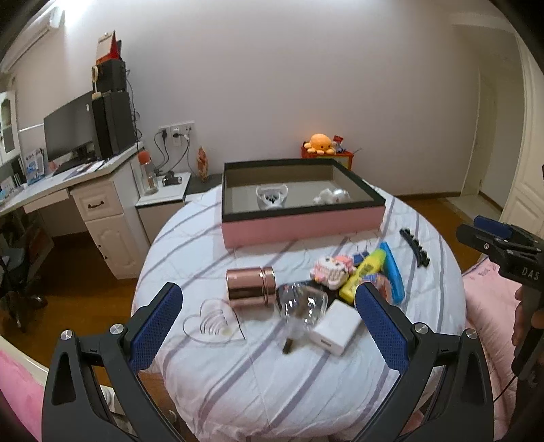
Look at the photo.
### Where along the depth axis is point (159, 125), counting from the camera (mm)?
~1145 millimetres

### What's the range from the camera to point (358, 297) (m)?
~0.104 metres

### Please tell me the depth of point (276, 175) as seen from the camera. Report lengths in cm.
~50.7 centimetres

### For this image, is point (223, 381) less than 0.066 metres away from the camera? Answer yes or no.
no

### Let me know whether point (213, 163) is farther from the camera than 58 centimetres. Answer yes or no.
yes

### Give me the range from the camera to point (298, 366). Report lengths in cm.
~16.7 centimetres

